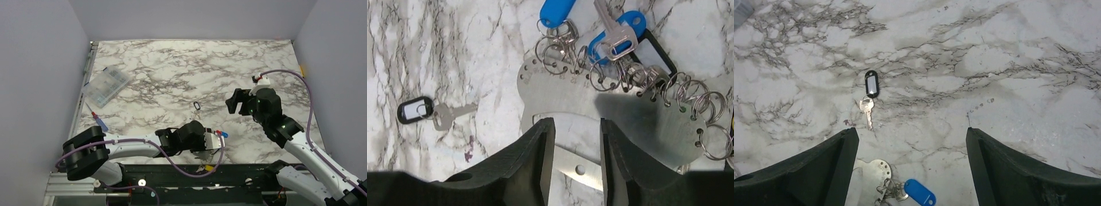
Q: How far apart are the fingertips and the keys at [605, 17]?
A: 9.4 centimetres
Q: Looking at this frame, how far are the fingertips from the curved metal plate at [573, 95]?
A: 6.8 centimetres
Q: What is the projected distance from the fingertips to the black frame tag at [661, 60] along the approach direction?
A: 5.8 centimetres
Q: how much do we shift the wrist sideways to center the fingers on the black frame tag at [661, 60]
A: Right: 5.7 centimetres
